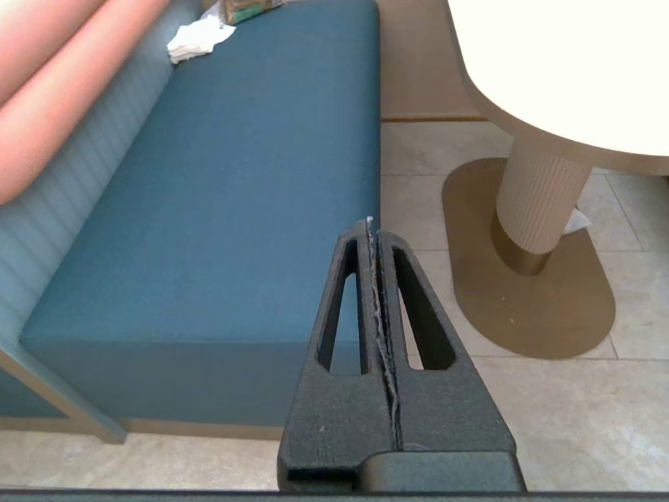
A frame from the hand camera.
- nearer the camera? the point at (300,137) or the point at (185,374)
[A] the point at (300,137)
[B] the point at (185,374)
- [B] the point at (185,374)
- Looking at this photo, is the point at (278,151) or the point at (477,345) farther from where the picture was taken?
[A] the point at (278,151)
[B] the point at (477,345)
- [B] the point at (477,345)
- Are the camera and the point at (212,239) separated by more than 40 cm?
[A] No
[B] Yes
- [B] Yes
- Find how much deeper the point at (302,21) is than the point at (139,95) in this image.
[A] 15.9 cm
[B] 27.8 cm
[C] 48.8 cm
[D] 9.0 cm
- [B] 27.8 cm
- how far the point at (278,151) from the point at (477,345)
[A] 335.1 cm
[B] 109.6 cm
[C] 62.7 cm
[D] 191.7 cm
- [C] 62.7 cm
